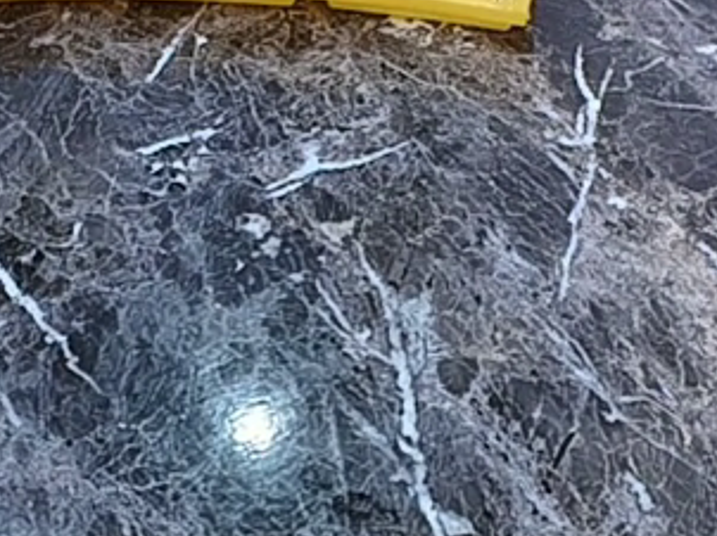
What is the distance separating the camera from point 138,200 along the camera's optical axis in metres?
0.363

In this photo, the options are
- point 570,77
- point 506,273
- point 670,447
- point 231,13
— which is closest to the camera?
point 670,447

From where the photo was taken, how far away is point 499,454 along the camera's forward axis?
0.927 feet

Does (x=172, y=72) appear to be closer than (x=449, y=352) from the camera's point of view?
No

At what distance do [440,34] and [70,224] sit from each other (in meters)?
0.217

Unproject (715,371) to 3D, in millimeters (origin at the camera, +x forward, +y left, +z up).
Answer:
(300, -142, -38)

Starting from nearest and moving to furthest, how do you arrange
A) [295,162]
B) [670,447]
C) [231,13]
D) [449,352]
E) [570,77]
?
[670,447] < [449,352] < [295,162] < [570,77] < [231,13]

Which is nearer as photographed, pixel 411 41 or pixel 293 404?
pixel 293 404

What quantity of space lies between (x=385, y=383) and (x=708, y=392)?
126 mm

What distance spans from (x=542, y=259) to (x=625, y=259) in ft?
0.120

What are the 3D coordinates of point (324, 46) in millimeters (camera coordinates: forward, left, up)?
(426, 17, 119)

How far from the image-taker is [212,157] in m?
0.378

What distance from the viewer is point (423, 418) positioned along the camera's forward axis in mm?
292

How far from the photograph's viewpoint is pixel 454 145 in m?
0.377

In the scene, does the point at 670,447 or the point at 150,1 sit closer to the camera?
the point at 670,447

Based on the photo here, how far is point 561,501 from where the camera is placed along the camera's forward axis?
0.887ft

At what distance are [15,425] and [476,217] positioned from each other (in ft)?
0.687

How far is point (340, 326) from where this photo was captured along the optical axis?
1.042 feet

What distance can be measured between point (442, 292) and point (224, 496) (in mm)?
118

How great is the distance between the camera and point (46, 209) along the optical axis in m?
0.363

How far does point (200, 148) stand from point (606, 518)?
24.6cm

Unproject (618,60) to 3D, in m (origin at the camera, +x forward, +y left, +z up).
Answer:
(0.415, -0.139, 0.113)

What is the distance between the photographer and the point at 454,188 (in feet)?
1.179
